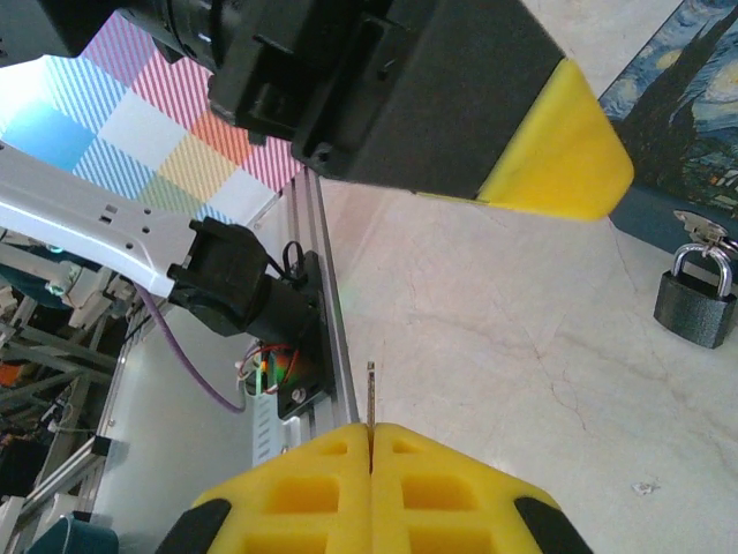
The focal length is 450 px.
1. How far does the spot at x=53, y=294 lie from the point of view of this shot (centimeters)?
Looks like 129.4 centimeters.
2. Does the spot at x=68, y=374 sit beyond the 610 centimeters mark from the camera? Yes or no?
no
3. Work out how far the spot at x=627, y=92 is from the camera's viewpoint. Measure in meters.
Close to 0.234 meters.
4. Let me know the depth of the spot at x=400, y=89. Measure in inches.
It's 4.2 inches away.
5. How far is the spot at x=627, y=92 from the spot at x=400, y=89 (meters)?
Close to 0.189 meters.
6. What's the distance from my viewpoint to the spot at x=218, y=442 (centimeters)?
Looks like 50.2 centimeters.
